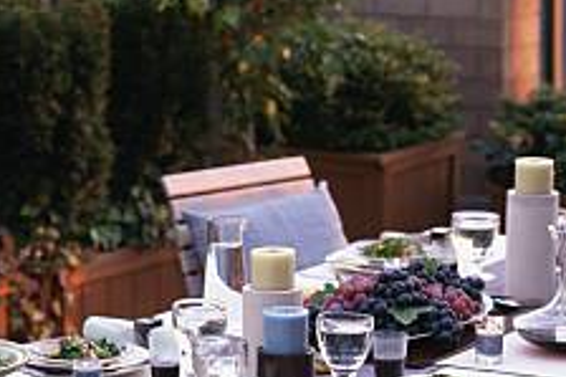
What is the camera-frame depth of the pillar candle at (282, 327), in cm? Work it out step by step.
Edges: (285, 305), (285, 356)
Real size parallel to the image plane ≈ 10.2 cm
Apparent size = 356 − 305 = 51 px
Focal length ≈ 2240 px
Depth = focal length × real size ÷ apparent size = 2240 × 10.2 ÷ 51 = 448.0 cm
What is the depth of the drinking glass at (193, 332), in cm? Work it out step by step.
Edges: (176, 301), (199, 376)
Real size parallel to the image plane ≈ 16.7 cm
Apparent size = √((199 − 176)² + (376 − 301)²) = 78 px
Depth = focal length × real size ÷ apparent size = 2240 × 16.7 ÷ 78 = 479.6 cm
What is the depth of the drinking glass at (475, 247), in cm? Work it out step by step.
Edges: (475, 210), (475, 277)
Real size parallel to the image plane ≈ 16.4 cm
Apparent size = 277 − 210 = 67 px
Depth = focal length × real size ÷ apparent size = 2240 × 16.4 ÷ 67 = 548.3 cm
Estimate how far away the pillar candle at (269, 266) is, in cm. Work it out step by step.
Edges: (271, 245), (271, 293)
Real size parallel to the image plane ≈ 9.9 cm
Apparent size = 293 − 245 = 48 px
Depth = focal length × real size ÷ apparent size = 2240 × 9.9 ÷ 48 = 462.0 cm
